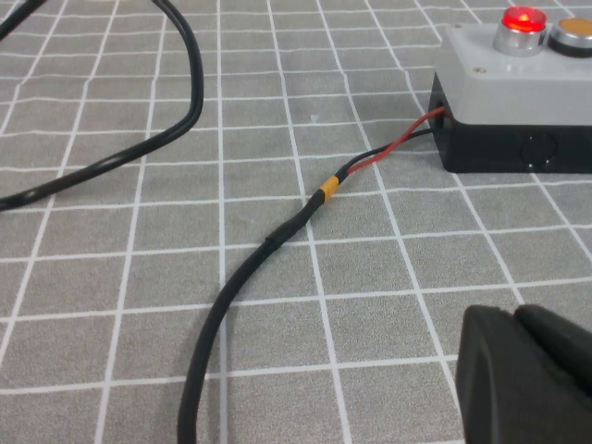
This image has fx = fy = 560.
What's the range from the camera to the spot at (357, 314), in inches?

The spot at (357, 314) has a depth from the camera of 10.6 inches.

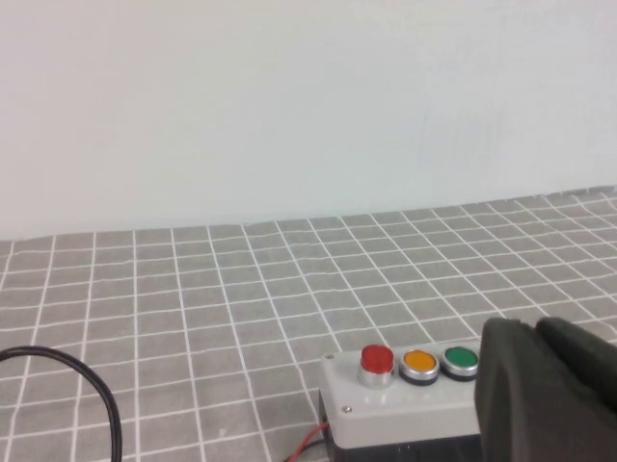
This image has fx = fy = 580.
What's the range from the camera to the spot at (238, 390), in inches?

The spot at (238, 390) has a depth from the camera of 20.5 inches.

